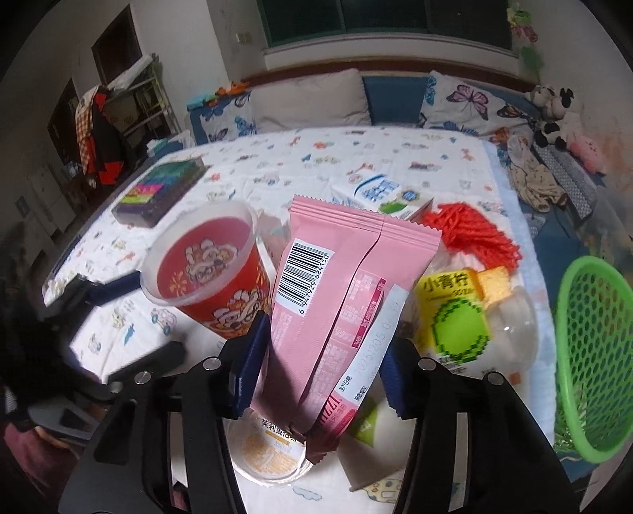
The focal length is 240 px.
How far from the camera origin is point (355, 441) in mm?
97

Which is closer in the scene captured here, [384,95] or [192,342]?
[192,342]

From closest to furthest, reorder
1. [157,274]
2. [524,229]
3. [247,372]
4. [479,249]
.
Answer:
[247,372] → [157,274] → [479,249] → [524,229]

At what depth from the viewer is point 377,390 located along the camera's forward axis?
0.115 m

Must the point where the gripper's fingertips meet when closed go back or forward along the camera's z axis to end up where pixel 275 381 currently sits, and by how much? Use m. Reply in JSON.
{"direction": "back", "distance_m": 0.031}

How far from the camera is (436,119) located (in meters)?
0.897

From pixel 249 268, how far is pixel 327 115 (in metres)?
1.124

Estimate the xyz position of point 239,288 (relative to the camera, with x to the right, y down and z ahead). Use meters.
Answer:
(-0.046, 0.019, 0.137)

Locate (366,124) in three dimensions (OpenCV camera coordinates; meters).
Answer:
(0.236, -0.641, 1.057)

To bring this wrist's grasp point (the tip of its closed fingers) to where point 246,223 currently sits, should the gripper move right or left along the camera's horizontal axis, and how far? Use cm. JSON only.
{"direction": "left", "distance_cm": 4.9}

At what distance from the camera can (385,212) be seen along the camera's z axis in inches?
9.34

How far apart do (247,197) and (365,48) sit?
1.788m

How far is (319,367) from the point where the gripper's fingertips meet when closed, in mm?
39

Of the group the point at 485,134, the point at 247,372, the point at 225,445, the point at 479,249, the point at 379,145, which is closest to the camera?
the point at 225,445

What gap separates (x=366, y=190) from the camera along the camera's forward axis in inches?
10.56

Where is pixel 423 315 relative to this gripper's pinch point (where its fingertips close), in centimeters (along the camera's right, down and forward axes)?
(7.3, 0.6, 2.9)

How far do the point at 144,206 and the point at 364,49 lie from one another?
185.5 centimetres

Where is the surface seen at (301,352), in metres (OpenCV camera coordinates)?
(-0.007, 0.040, 0.095)

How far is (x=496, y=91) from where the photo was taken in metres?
0.777

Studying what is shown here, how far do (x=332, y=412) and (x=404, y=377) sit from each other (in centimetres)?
3.6

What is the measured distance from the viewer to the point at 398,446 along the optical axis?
8.6cm

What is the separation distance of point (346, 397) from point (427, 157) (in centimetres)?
42.1

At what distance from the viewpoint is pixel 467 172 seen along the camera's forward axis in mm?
338

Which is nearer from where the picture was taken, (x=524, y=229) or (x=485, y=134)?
(x=524, y=229)

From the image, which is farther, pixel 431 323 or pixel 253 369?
pixel 431 323

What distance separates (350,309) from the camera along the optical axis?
0.299 ft

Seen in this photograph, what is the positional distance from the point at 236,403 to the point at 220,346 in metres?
0.172
